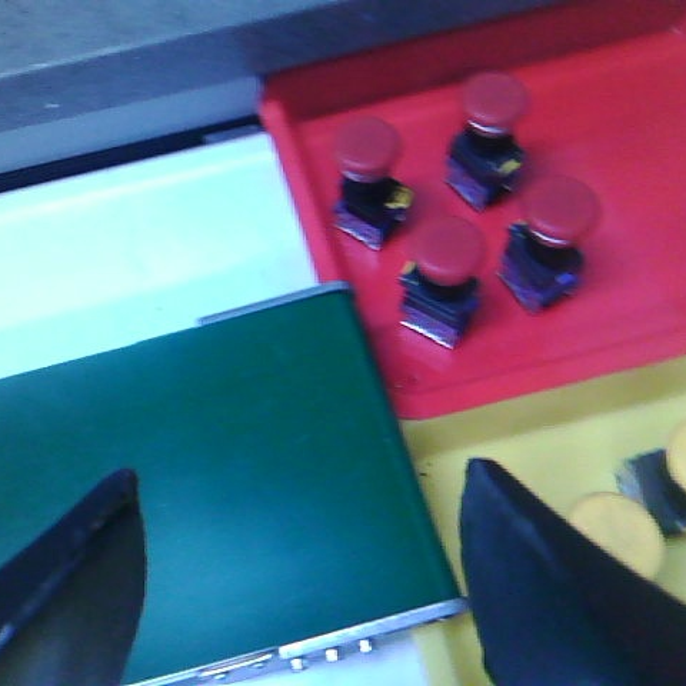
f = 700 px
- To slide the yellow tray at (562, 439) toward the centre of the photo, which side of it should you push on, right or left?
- Right.
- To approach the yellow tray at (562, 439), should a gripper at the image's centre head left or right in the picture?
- Right.
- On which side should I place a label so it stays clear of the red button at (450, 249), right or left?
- Left.
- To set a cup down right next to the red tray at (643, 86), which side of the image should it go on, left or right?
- Right.
